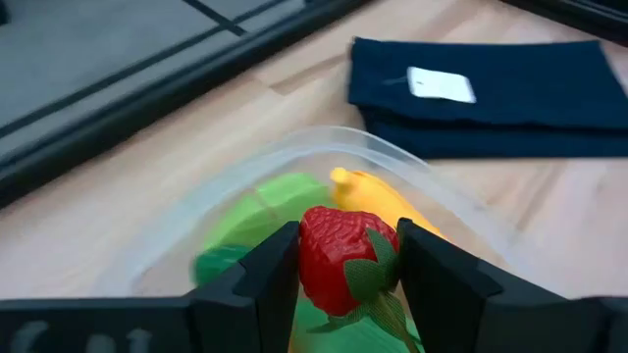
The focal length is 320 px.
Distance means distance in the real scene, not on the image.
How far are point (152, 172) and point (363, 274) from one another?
0.184 metres

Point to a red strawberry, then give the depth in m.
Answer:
(342, 260), 0.088 m

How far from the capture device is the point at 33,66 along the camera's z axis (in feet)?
5.178

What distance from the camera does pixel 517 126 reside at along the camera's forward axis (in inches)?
9.48

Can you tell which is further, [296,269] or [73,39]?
[73,39]

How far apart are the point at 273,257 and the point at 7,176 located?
0.220 metres

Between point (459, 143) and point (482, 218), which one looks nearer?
point (482, 218)

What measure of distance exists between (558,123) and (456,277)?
0.240 m

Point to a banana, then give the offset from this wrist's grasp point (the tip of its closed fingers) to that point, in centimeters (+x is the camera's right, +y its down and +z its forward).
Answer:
[378, 196], offset (2.0, -1.1, 4.8)

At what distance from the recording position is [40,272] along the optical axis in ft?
0.579

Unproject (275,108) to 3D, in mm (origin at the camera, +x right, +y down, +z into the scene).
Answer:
(-34, -58, 257)

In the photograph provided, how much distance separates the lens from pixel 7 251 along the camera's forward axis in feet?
0.600

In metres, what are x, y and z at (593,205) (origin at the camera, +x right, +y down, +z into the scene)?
(0.184, 0.017, 0.210)

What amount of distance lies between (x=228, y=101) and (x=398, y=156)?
0.472ft

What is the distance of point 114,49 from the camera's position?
166.9 cm

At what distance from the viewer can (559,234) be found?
0.646ft

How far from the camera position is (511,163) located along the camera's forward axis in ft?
0.753

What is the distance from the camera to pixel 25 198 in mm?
203

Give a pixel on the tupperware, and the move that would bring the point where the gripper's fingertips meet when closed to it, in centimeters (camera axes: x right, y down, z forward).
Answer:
(461, 212), offset (8.3, 0.2, 9.5)

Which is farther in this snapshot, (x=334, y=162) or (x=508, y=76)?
(x=508, y=76)
